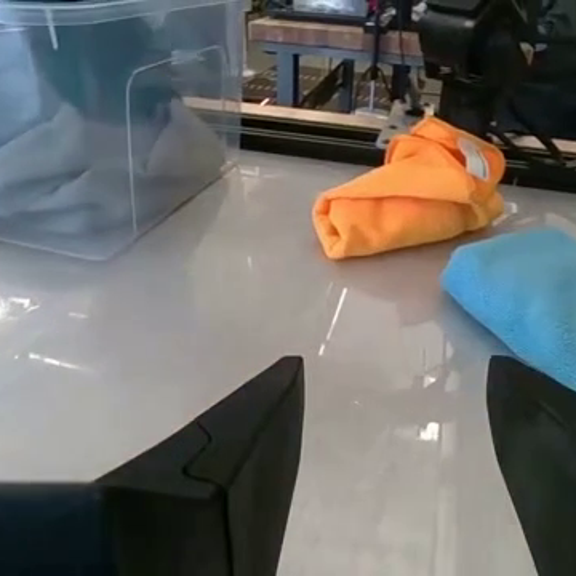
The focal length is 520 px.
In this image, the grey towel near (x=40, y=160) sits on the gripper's left.
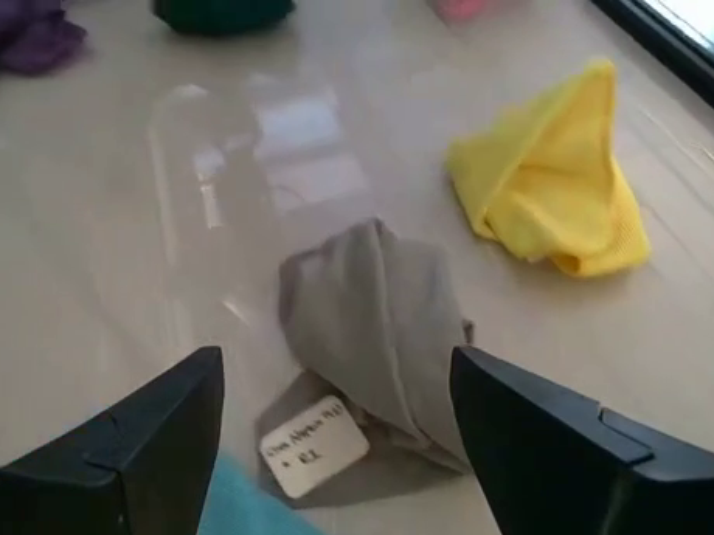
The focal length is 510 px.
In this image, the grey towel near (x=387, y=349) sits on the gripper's right.
